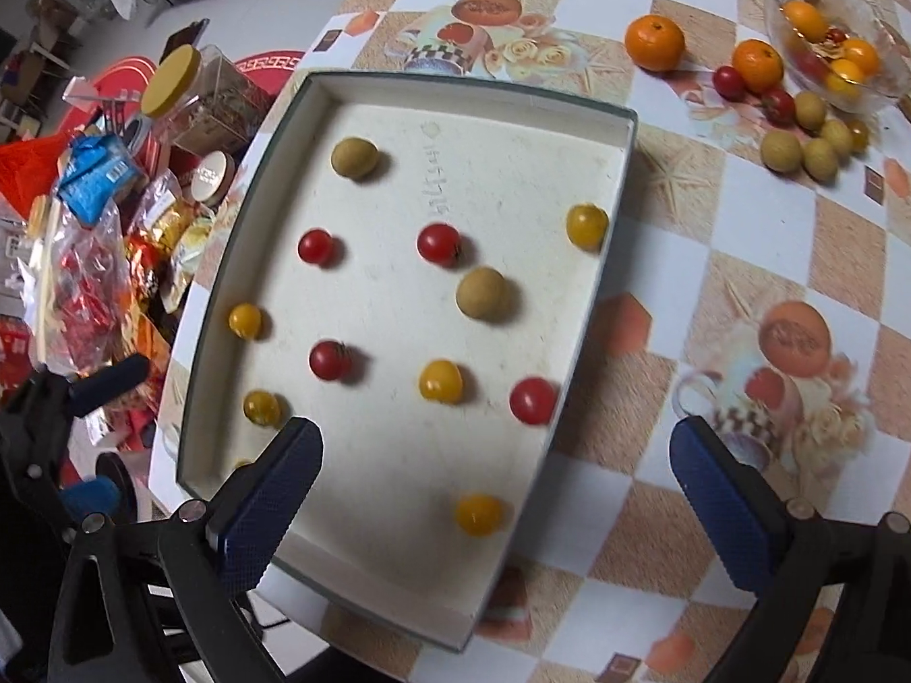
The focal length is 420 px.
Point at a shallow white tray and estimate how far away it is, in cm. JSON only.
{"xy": [495, 160], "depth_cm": 22.5}
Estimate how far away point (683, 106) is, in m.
0.215
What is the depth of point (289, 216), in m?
0.245
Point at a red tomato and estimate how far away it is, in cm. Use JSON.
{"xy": [532, 401], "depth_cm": 18.3}
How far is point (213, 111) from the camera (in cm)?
39.8
